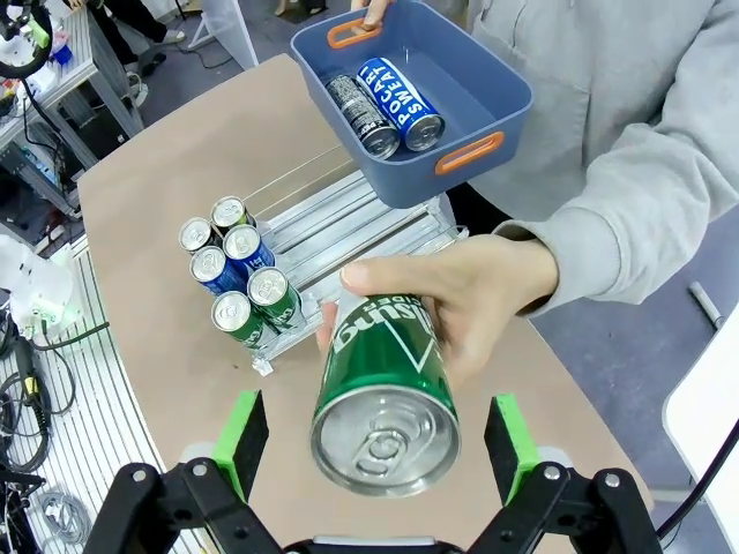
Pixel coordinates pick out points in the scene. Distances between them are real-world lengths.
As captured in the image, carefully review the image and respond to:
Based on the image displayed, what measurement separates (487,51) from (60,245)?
2.213 meters

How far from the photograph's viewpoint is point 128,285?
0.678 metres

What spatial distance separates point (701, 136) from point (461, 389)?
0.449 metres

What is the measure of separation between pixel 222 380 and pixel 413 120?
0.460 m

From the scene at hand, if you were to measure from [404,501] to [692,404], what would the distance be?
502 mm

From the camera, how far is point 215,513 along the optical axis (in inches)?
3.06

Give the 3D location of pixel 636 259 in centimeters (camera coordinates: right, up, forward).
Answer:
(21.8, 2.2, 28.9)

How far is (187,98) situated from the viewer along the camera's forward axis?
2077 millimetres

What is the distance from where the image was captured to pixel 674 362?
1.388 meters

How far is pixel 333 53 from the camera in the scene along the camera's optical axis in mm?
486

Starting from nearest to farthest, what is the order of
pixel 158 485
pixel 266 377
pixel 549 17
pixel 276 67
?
pixel 158 485
pixel 549 17
pixel 266 377
pixel 276 67

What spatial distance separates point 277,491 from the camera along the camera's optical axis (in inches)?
21.02

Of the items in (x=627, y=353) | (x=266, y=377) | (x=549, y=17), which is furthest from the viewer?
(x=627, y=353)

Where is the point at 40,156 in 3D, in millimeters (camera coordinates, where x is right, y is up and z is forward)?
(-1752, 694, 1644)

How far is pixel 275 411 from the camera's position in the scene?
57.8 centimetres

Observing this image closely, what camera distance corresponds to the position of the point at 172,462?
55.6 cm

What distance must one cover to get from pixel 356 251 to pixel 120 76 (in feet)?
7.515

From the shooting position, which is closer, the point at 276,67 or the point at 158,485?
the point at 158,485

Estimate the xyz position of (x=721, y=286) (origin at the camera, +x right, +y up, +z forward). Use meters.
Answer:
(1.684, -0.003, 1.472)

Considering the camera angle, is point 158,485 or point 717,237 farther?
point 717,237

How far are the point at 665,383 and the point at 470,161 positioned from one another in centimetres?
156.8

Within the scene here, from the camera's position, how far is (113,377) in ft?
2.451
